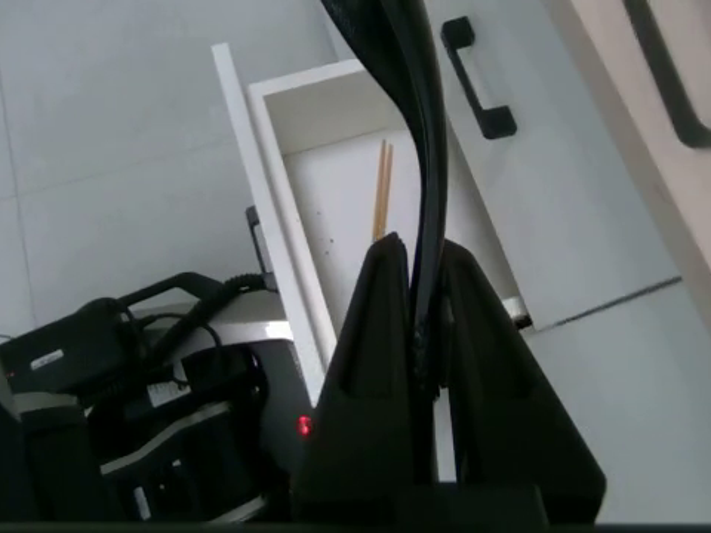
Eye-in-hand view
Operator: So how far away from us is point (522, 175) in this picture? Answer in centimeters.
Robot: Approximately 34.0 centimeters
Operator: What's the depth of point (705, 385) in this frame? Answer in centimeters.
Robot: Approximately 21.0 centimeters
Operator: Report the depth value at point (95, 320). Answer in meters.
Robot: Approximately 0.693 meters
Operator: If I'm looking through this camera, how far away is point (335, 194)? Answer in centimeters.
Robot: Approximately 63.3 centimeters
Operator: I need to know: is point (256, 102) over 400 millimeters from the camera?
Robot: Yes
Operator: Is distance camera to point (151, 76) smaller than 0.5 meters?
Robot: No
